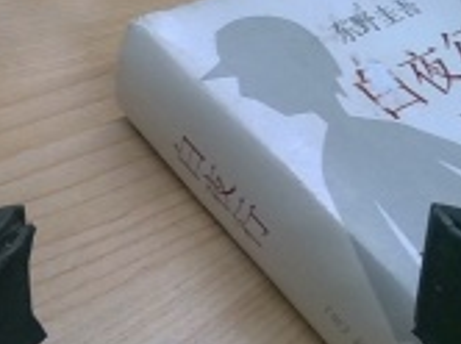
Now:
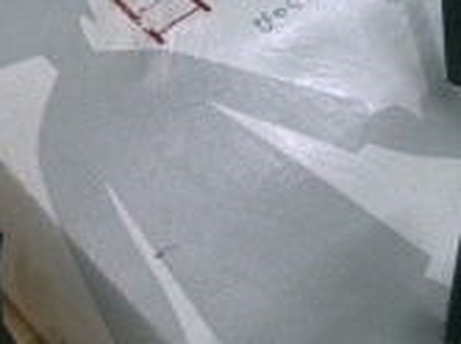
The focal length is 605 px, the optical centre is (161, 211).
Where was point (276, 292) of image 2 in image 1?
out of view
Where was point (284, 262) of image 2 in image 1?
out of view
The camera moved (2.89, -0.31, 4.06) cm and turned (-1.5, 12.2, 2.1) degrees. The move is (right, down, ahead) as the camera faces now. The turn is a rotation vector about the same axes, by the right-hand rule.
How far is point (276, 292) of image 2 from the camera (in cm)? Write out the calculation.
Match in image 1: out of view, so can't triangulate
Estimated depth ≈ 9.2 cm
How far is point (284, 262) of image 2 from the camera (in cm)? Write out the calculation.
Match in image 1: out of view, so can't triangulate
Estimated depth ≈ 9.5 cm
